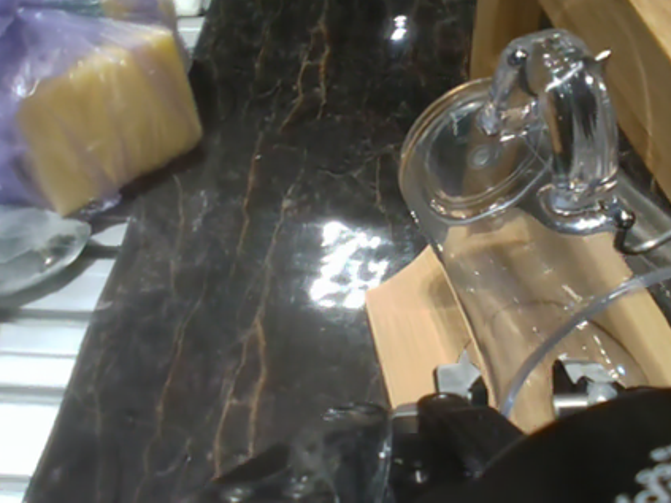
From one end to the other, the yellow sponge is roughly 107 mm.
Width-wise, the yellow sponge comes in at 75 mm.
